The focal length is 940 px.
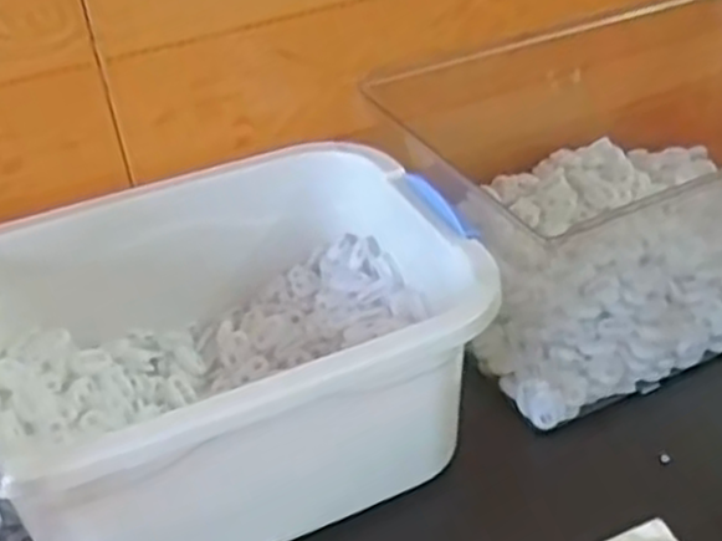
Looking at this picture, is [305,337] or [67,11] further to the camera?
[305,337]

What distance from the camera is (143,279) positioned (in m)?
0.544

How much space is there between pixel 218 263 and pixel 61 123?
115 millimetres

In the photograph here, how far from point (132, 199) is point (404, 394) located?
7.57 inches

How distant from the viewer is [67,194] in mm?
529

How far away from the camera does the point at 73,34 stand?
486 millimetres

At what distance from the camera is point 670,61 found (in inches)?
27.51

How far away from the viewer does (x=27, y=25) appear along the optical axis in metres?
0.474

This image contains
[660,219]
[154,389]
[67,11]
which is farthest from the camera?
[660,219]

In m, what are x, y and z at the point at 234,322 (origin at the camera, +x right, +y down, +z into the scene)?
(-0.074, 0.031, 0.555)

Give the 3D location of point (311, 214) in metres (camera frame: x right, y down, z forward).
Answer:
(-0.029, -0.033, 0.562)

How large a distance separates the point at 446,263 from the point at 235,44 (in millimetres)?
174

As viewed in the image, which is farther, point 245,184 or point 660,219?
point 660,219

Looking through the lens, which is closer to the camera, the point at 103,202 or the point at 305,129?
the point at 103,202

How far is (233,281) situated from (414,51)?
0.176 metres

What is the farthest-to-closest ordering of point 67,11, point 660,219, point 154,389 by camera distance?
point 660,219, point 154,389, point 67,11

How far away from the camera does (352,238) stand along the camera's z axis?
1.848ft

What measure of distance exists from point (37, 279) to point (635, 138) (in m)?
0.465

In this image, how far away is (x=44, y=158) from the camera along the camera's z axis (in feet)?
1.684

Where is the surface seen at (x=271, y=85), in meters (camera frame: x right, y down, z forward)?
(-0.051, -0.105, 0.548)

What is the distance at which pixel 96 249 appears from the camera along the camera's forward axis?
52.3 centimetres

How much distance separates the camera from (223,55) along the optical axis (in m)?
0.529

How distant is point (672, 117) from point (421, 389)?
406mm
